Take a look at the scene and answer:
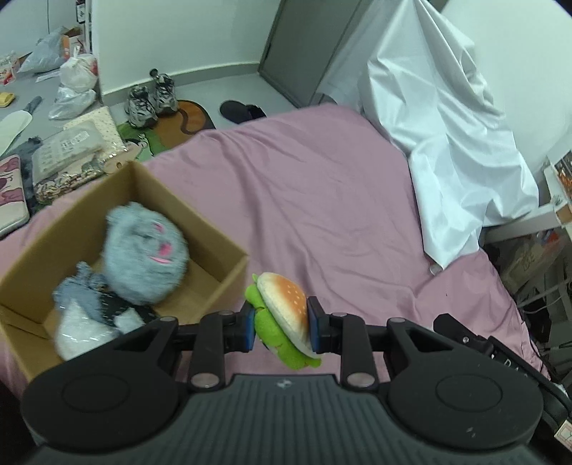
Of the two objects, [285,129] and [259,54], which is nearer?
[285,129]

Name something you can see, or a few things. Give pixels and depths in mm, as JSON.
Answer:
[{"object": "smaller grey-and-black soft toy", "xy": [93, 293], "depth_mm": 212}, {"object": "dark slipper", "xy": [243, 109], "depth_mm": 1048}, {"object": "plush burger toy", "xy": [282, 317], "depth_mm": 126}, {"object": "open cardboard box", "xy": [200, 218], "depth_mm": 210}, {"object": "pink bedsheet", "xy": [322, 200], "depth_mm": 377}, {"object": "fluffy grey plush ball", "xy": [143, 258], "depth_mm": 206}]

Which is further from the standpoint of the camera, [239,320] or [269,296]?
[269,296]

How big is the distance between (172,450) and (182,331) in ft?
0.193

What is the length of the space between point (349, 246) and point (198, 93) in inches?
47.08

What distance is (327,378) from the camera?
61 mm

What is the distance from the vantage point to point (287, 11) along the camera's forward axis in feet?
3.347

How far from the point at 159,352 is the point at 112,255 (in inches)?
6.43

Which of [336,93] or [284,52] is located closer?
[336,93]

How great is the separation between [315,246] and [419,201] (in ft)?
0.766

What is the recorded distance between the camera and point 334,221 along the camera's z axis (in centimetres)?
36.5

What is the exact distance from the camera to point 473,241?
41.1 centimetres

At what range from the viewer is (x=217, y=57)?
3.746 feet

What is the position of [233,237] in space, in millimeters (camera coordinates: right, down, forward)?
(-59, -1, 309)

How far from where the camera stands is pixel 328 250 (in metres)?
0.338

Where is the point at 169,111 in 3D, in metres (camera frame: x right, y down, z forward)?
(-0.486, -0.546, 0.976)

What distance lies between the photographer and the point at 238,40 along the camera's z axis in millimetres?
1110

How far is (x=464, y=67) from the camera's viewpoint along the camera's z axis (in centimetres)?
51.2
